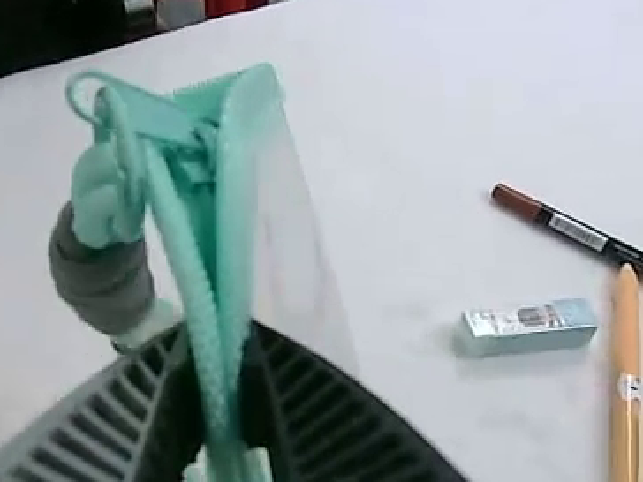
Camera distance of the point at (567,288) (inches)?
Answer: 14.7 in.
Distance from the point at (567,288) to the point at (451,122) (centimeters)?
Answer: 11.6 cm.
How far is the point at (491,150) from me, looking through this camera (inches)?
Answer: 16.9 in.
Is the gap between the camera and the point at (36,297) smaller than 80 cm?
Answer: Yes.
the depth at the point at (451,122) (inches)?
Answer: 17.4 in.
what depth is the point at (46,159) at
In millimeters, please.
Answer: 410 mm.
